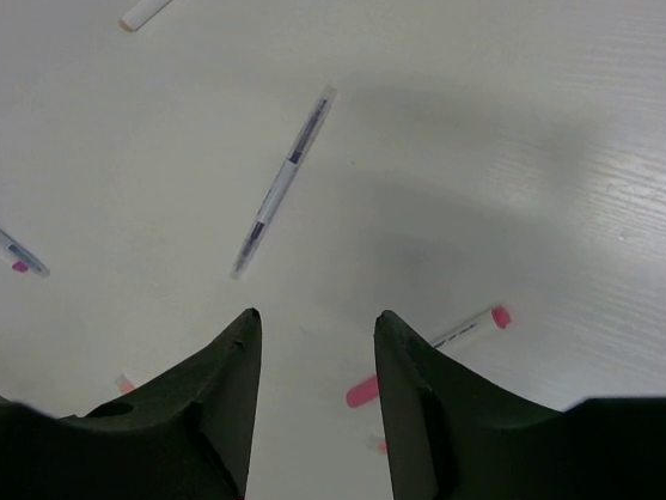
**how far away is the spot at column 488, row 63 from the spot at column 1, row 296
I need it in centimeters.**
51.7 cm

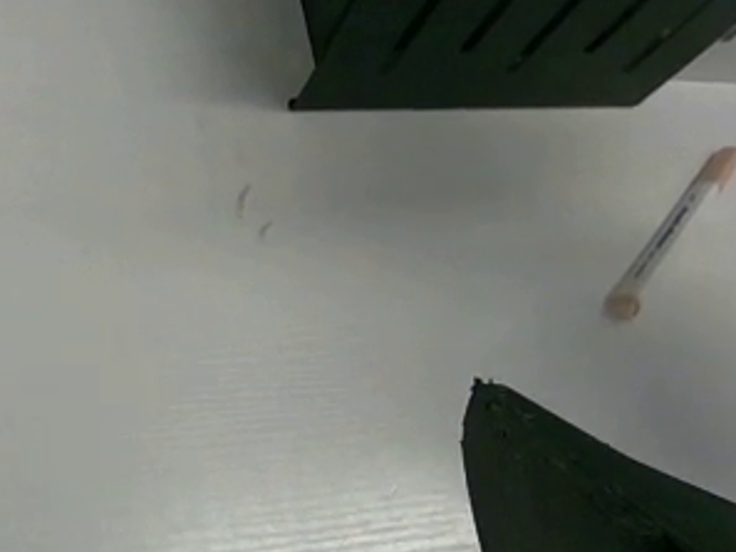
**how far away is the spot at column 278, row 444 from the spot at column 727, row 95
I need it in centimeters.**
32.1 cm

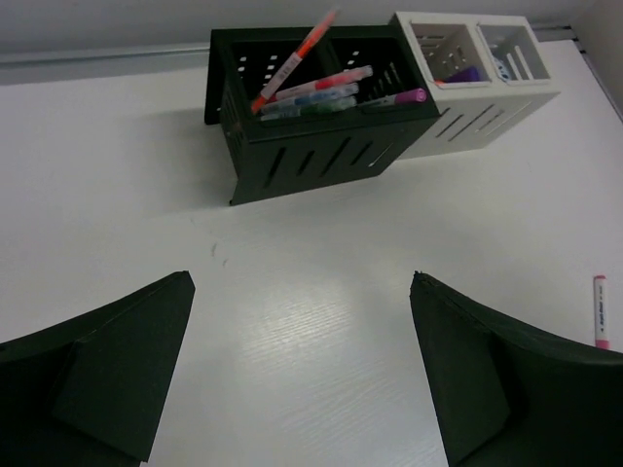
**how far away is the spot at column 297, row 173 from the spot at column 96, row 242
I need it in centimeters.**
19.8 cm

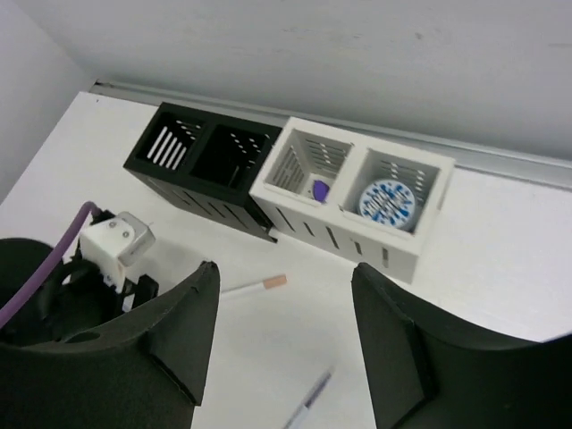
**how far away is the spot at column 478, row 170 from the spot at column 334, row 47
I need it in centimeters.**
26.1 cm

